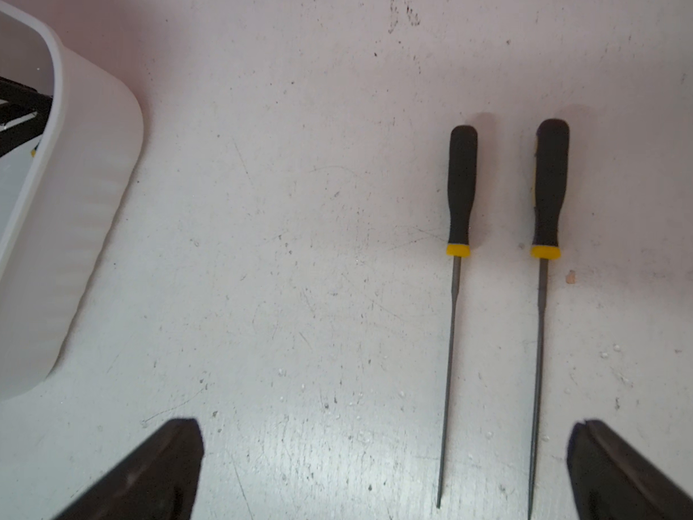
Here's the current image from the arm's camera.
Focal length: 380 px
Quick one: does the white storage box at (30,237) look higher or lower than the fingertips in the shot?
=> higher
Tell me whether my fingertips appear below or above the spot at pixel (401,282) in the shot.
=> below
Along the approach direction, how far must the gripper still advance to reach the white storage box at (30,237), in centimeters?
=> 12.9 centimeters
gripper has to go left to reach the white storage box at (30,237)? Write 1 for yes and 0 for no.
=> 1
